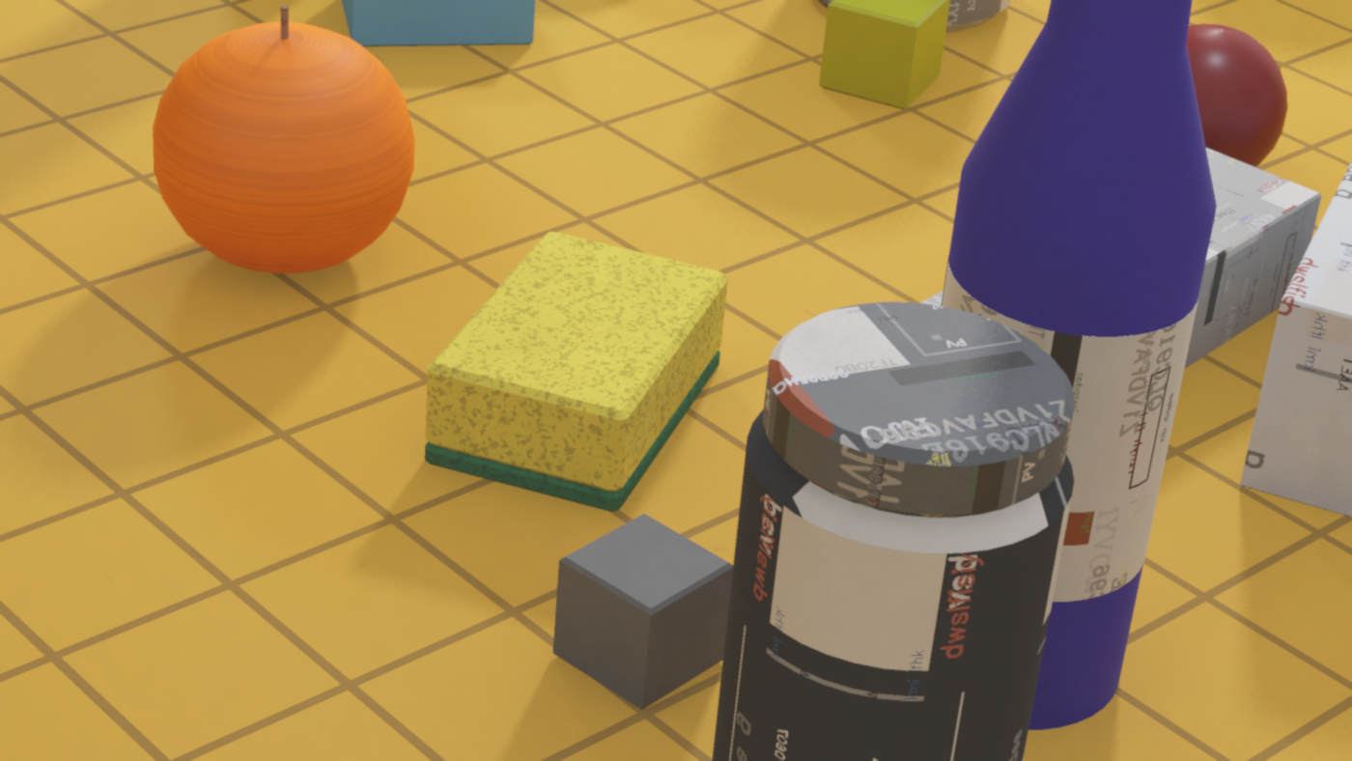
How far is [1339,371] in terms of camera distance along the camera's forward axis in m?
0.745

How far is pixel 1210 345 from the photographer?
0.838 meters

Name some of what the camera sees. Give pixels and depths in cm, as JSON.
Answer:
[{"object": "block", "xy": [884, 48], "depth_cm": 97.1}, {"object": "sponge", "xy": [576, 370], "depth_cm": 73.8}]

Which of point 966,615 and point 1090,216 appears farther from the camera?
point 1090,216

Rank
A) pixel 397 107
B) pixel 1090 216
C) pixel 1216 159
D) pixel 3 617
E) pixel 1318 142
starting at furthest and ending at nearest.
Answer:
pixel 1318 142
pixel 1216 159
pixel 397 107
pixel 3 617
pixel 1090 216

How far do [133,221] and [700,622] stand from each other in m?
0.289

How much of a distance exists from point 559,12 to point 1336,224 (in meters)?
0.359

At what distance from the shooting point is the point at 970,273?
2.033 ft

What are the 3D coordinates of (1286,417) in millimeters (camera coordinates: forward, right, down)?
(758, 175, 11)

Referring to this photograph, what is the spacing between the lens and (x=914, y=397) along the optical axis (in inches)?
20.09

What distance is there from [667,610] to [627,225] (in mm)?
257

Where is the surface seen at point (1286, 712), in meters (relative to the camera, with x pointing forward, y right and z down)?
(0.683, 0.157, 0.085)

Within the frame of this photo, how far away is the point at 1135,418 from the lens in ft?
2.051

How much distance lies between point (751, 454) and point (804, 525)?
0.92 inches

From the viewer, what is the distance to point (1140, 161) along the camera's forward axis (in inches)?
23.40

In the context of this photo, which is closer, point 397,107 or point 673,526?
point 673,526

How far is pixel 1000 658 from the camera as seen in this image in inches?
20.54

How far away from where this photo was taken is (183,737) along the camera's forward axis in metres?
0.641
